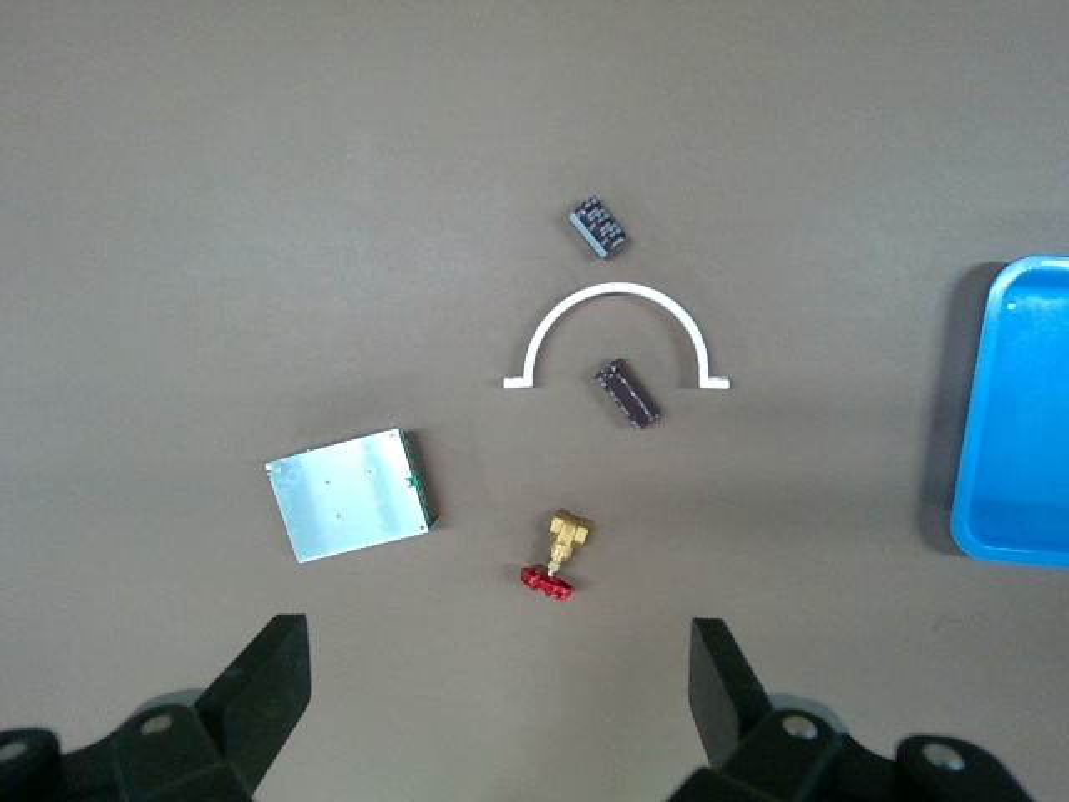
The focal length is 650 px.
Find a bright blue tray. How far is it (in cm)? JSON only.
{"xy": [1011, 500], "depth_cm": 58.3}
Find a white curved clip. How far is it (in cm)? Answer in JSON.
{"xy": [618, 288], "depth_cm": 56.1}
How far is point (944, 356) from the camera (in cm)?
57.1
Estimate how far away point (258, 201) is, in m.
0.589
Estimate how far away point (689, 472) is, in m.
0.599
